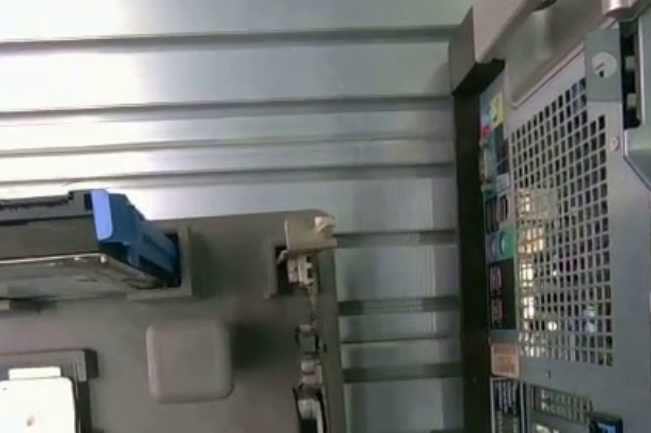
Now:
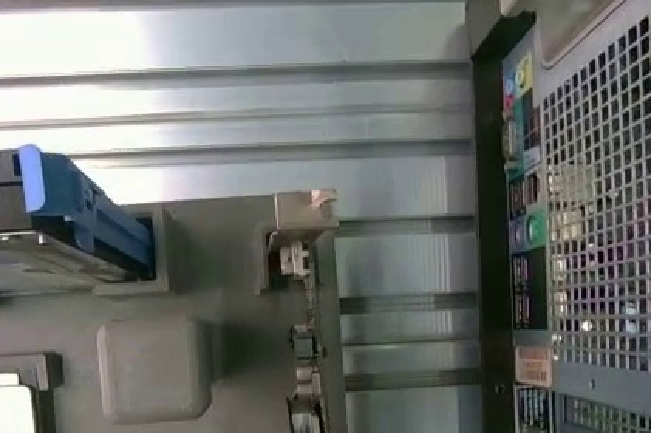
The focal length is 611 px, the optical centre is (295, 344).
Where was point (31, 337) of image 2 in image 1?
[71, 336]
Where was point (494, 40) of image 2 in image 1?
[471, 79]
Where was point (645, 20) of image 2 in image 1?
[583, 80]
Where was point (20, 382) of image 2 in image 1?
[62, 375]
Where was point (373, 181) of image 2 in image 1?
[368, 199]
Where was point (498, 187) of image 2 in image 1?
[476, 206]
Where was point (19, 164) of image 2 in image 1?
[91, 202]
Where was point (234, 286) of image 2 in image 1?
[246, 291]
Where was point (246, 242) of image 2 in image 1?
[258, 253]
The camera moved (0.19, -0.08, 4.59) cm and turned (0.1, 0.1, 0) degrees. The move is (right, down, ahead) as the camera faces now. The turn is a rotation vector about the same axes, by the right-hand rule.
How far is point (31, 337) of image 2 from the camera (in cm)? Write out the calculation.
Match in image 1: (71, 336)
Lens distortion: small
Without the rotation = (71, 336) rotated by (-0.1, -0.1, 0) degrees = (70, 337)
Shift in x = 70 - 31 = 39 px
Pixels from centre = 70 - 295 = -225 px
Depth = (focal length × move right - pixels from centre × move ahead) / shift = (611 × 0.19 - (-225) × 4.59) / 39 = (116.09 - (-1032.75)) / 39 = 1148.84 / 39 = 29.5 cm
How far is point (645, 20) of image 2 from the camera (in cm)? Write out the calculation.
Match in image 1: (583, 80)
Lens distortion: small
Without the rotation = (583, 80) rotated by (-0.1, -0.1, 0) degrees = (581, 81)
Shift in x = 581 - 645 = -64 px
Pixels from centre = 581 - 295 = 286 px
Depth = (focal length × move right - pixels from centre × move ahead) / shift = (611 × 0.19 - 286 × 4.59) / (-64) = (116.09 - 1312.74) / (-64) = -1196.65 / (-64) = 18.7 cm
